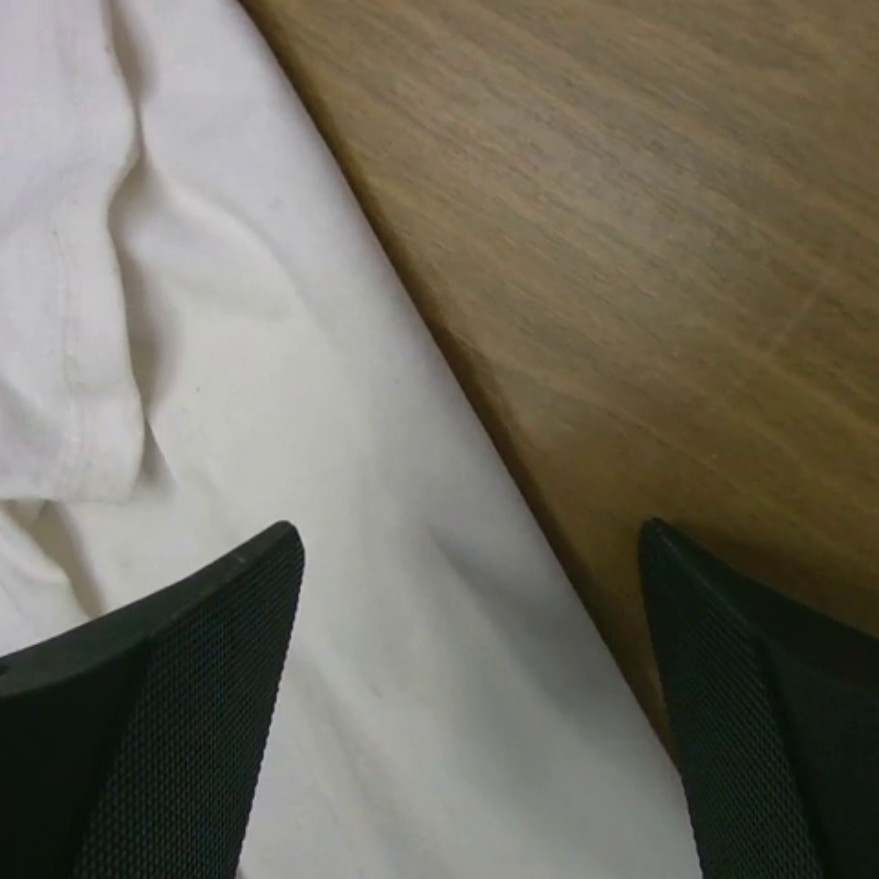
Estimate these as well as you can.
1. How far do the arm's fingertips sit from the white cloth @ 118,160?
roughly 5.6in
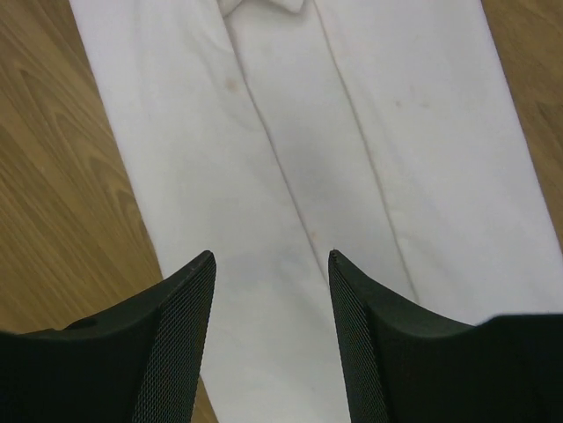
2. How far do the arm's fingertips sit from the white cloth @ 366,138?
roughly 5.1in
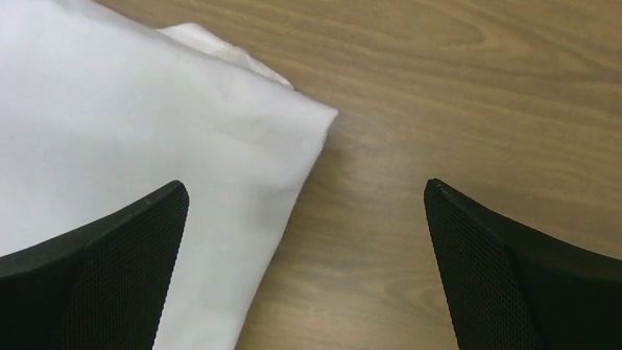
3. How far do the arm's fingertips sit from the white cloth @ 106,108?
roughly 4.7in
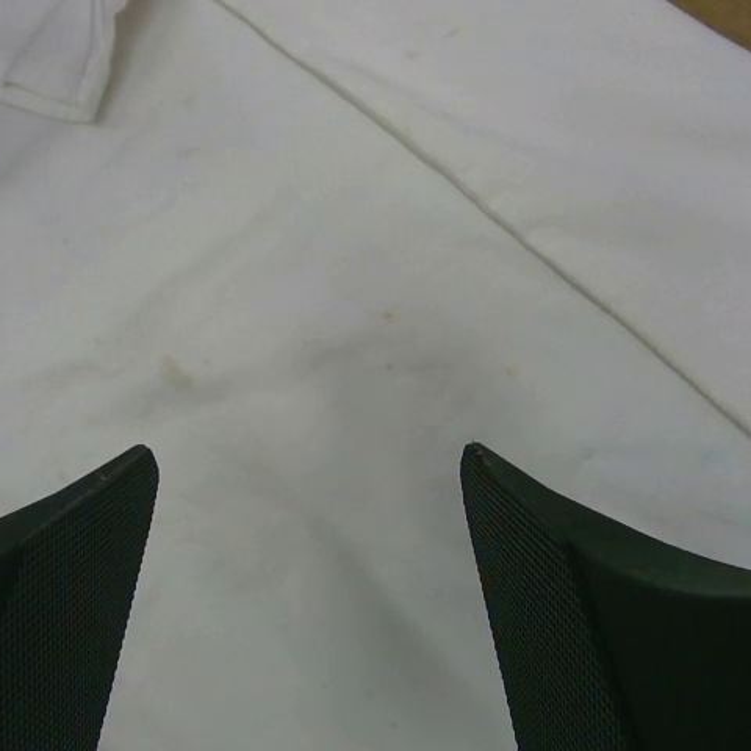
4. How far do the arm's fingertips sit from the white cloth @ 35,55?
roughly 10.7in
